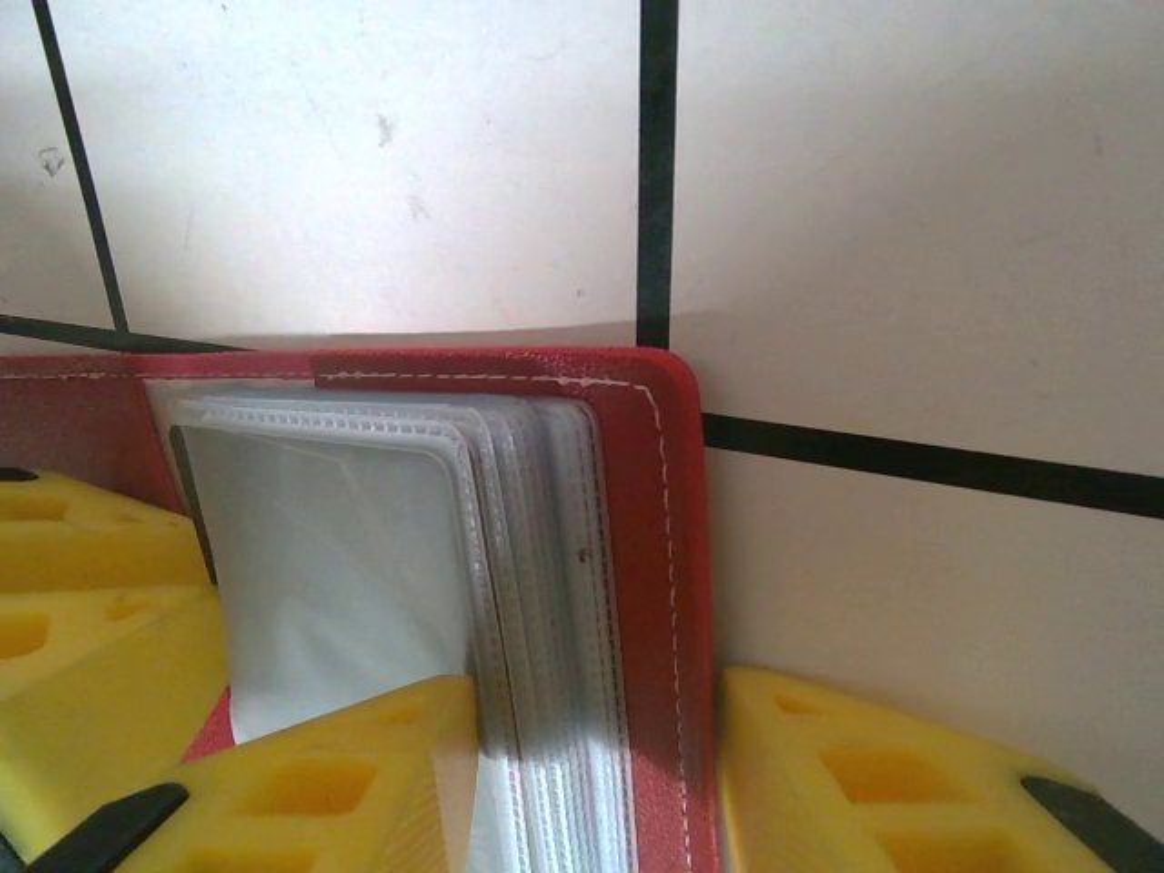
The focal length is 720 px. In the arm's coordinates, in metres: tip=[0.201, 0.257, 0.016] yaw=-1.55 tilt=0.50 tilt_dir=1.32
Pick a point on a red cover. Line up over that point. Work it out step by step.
Red cover: pixel (646, 548)
Going straight down, the gripper lands at: (597, 709)
Error right in the image ≈ 0.008 m
Error up in the image ≈ 0.025 m
Image right, in the arm's axes = (cos(yaw), sin(yaw)) = (cos(-1.55), sin(-1.55)) = (0.021, -1.000)
Image up, in the arm's axes = (-sin(yaw), cos(yaw)) = (1.000, 0.021)
Move = error right × image right + error up × image up = 0.008 × (0.021, -1.000) + 0.025 × (1.000, 0.021) = (0.025, -0.007) m
New position = tip + move = (0.201, 0.257) + (0.025, -0.007) = (0.226, 0.250) m
Length of the move = √(0.025² + (-0.007)²) = 0.026 m
Lined up before moving (within 0.02 m)? 0.026 ≥ 0.02, so no
